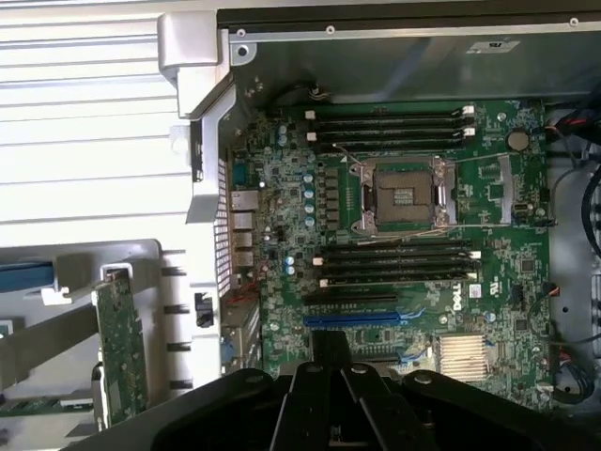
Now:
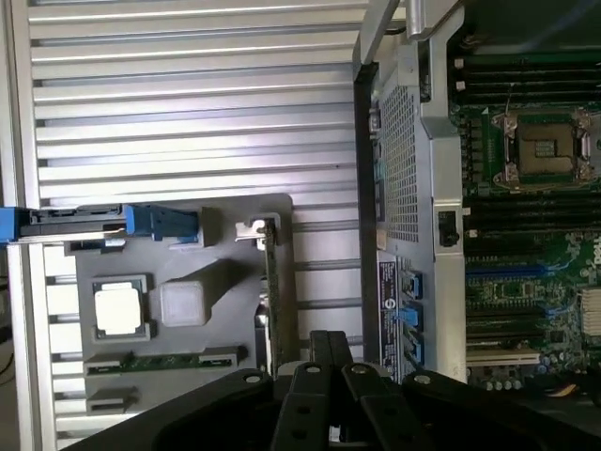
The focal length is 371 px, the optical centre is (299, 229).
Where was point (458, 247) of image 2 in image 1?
[216, 327]
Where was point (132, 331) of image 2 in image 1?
out of view
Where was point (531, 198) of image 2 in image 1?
[390, 246]
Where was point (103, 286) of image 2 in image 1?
out of view
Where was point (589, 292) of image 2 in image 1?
[445, 339]
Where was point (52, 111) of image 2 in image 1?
out of view
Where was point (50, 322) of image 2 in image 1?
out of view
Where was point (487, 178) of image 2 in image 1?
[346, 226]
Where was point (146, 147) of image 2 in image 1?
[20, 192]
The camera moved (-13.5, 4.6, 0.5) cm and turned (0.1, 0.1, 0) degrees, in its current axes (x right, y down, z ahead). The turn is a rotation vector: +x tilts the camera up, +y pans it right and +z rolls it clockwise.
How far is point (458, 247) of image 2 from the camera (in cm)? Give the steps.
In image 1: (216, 327)
Lens distortion: small
Without the rotation = (216, 327) rotated by (-0.1, -0.1, 0) degrees = (215, 328)
Parallax in x = 215 − 458 = -243 px
Pixels from centre = 215 − 299 = -84 px
Depth = (focal length × move right − pixels from centre × move ahead) ÷ parallax = (371 × (-13.5) − (-84) × 0.5) ÷ (-243) = (-5008.5 − (-42)) ÷ (-243) = -4966.5 ÷ (-243) = 20.4 cm
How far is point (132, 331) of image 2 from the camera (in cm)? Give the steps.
In image 1: out of view, so can't triangulate
Depth by eye ≈ 35.3 cm
